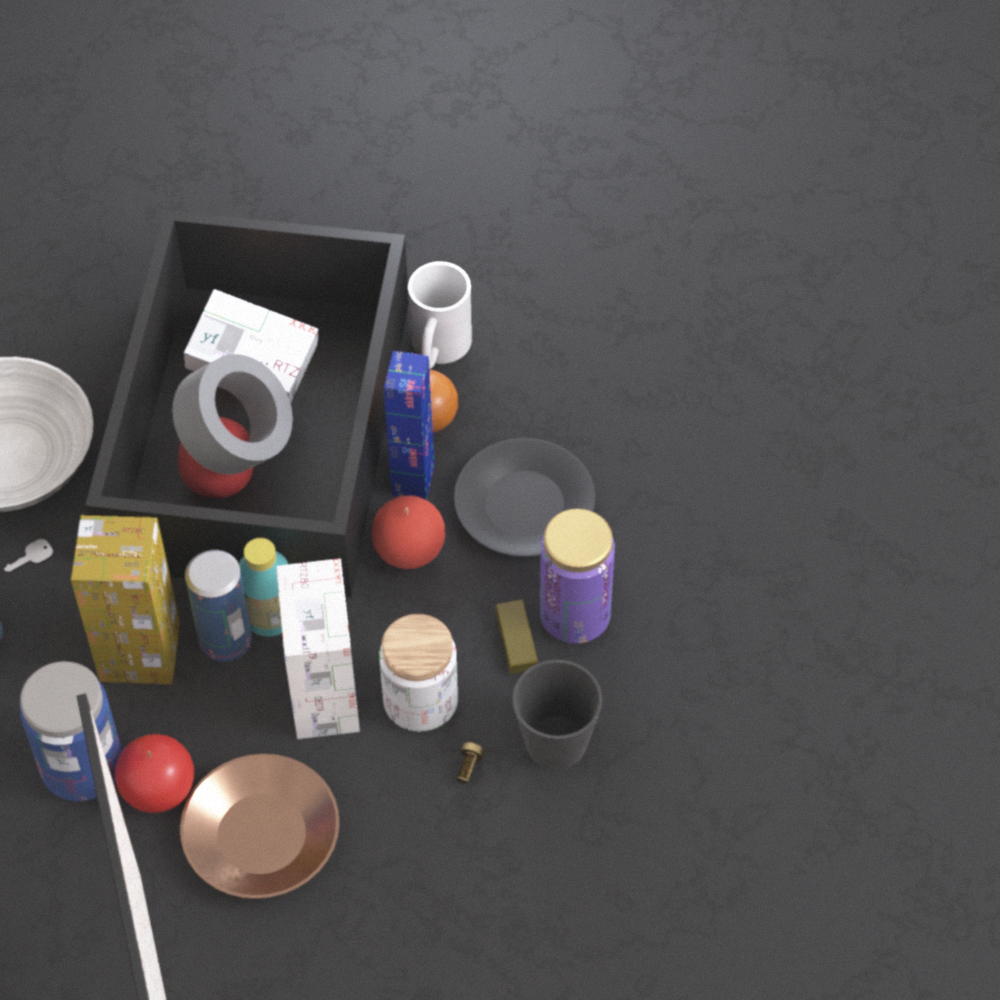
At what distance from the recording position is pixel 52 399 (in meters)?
2.679

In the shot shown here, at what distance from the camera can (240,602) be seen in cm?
245.3

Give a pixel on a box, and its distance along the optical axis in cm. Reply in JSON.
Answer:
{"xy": [409, 424], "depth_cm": 251.4}

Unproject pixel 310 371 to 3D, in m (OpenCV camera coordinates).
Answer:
(-0.205, -0.139, 2.717)

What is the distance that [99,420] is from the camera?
268.7cm

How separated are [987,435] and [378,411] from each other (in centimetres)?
64.7

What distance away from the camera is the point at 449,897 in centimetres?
238.3

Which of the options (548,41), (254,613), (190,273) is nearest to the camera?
(254,613)

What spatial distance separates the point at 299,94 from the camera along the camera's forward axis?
2.939 meters

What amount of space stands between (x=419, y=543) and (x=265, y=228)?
1.310ft

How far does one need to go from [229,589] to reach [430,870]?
33.1cm

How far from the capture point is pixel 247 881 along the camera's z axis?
2383 mm

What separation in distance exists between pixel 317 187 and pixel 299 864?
84.5cm

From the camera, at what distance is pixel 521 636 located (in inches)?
99.12

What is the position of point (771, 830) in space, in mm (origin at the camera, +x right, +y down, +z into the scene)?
(261, 318, 2420)

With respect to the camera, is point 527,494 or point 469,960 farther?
point 527,494

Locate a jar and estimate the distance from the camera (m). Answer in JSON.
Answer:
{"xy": [576, 576], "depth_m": 2.423}

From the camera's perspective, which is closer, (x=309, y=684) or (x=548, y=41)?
(x=309, y=684)

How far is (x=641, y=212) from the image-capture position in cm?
283.9
